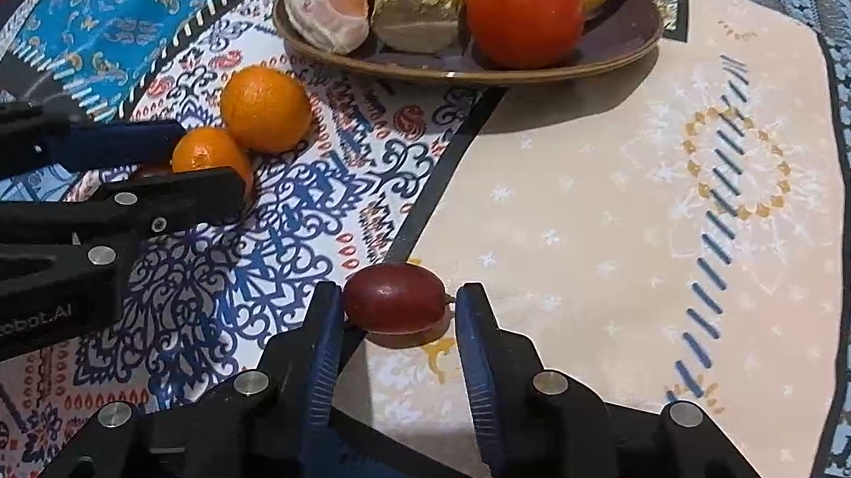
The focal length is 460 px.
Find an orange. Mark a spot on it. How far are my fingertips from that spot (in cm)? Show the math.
Where the fingertips would meet: pixel (398, 314), depth ≈ 12.9 cm
Orange: pixel (267, 113), depth ≈ 16.2 cm
Forward = object depth - fingertip depth = 16.2 - 12.9 = 3.3 cm
Right of the fingertips ≈ -4.8 cm
Down from the fingertips ≈ -6.4 cm
Distance = sqrt(forward^2 + right^2 + down^2) = sqrt(3.3^2 + (-4.8)^2 + (-6.4)^2) = 8.7 cm
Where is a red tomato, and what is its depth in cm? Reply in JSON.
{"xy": [524, 4], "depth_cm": 14.6}
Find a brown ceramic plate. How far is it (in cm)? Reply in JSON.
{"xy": [622, 30], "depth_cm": 18.2}
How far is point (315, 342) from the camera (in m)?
0.09
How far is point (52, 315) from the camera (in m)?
0.07
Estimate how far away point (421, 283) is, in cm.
12.0
